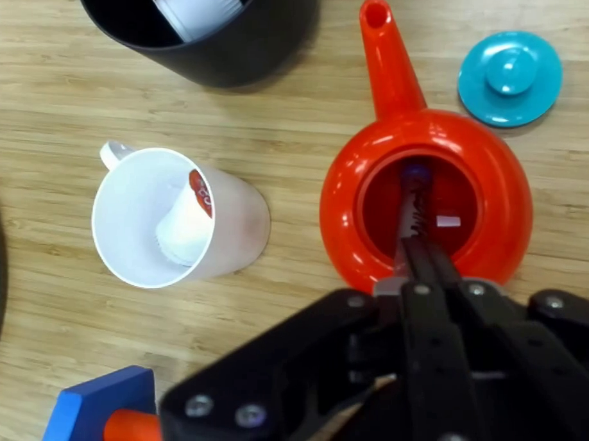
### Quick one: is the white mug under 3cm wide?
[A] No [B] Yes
[A] No

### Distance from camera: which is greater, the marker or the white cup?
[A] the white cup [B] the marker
[A] the white cup

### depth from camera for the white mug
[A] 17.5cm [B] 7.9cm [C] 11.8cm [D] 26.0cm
[D] 26.0cm

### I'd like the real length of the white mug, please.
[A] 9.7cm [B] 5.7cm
[A] 9.7cm

